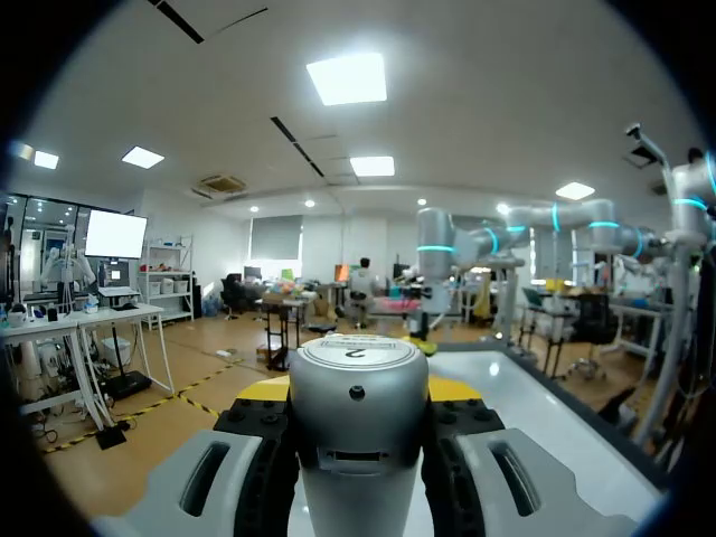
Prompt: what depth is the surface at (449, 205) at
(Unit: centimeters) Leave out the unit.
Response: 456

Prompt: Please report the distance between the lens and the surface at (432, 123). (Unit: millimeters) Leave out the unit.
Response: 2110

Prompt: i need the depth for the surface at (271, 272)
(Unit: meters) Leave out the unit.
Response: 5.25

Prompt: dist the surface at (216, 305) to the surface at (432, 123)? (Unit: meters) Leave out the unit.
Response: 5.47

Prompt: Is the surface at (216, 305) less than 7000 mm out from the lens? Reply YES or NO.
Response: YES

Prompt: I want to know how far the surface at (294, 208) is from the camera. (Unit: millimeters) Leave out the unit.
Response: 4965

